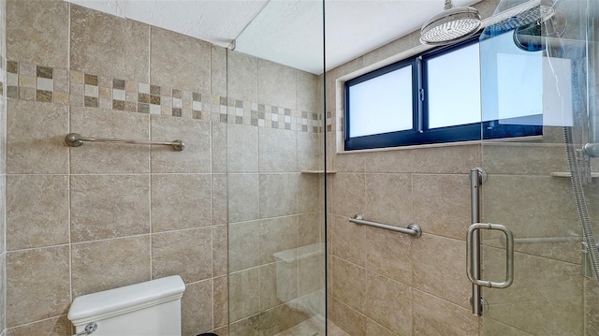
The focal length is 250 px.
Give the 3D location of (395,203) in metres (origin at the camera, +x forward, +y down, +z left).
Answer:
(1.54, 0.22, -0.60)

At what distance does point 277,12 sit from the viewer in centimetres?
111

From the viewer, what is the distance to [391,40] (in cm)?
160

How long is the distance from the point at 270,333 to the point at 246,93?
4.06ft

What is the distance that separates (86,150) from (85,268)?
0.54m

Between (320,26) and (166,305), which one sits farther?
(166,305)

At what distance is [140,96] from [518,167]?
1710 mm

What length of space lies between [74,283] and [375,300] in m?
1.65

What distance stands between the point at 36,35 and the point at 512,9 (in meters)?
1.93

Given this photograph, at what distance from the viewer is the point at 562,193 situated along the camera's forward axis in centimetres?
82

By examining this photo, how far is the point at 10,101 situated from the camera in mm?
1026

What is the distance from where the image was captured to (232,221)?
1481mm

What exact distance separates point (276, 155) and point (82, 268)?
3.35 feet

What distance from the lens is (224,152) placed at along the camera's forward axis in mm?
1495

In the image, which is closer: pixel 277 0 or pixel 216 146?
pixel 277 0

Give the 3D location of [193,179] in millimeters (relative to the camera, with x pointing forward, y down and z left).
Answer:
(1401, 63, 598)

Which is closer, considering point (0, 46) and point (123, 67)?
point (0, 46)

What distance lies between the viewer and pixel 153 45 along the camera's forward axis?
1.31 metres

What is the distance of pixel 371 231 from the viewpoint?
169 centimetres

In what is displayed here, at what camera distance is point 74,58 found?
1.14 m

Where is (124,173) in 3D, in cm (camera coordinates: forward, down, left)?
(123, 3, 86)

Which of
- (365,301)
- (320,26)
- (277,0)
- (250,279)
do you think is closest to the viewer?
(320,26)

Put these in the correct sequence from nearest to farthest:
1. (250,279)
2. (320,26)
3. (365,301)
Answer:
(320,26) → (250,279) → (365,301)
